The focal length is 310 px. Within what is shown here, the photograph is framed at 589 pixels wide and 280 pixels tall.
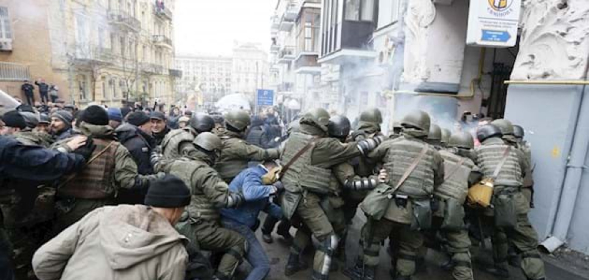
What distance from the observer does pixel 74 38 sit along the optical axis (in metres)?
17.5

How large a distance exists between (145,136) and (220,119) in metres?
2.05

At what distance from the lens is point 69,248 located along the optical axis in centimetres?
144

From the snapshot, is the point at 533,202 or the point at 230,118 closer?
the point at 230,118

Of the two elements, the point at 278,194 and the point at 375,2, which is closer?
the point at 278,194

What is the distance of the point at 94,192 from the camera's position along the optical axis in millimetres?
2793

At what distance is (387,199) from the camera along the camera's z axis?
3016 millimetres

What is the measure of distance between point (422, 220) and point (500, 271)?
1.73 meters

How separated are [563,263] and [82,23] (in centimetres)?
2245

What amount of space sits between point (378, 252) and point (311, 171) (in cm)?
112

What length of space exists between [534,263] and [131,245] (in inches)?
152

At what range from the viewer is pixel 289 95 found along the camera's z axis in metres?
28.1

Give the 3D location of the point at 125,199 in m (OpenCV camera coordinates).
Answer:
(-1.89, 0.67, 3.45)

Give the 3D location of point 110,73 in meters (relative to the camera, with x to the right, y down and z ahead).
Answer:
(-13.63, -4.96, 22.84)

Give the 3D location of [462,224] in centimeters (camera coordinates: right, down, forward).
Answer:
(168, 84, 309)

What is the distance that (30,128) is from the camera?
158 inches

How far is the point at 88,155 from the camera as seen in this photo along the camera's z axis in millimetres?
2773

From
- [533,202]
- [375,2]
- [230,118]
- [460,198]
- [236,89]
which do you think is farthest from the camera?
[236,89]

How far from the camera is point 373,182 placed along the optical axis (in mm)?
3209

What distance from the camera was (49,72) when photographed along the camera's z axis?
1582cm

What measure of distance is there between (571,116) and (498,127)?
55.4 inches

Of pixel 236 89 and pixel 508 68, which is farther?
pixel 236 89

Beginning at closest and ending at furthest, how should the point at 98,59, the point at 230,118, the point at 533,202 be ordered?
the point at 230,118
the point at 533,202
the point at 98,59
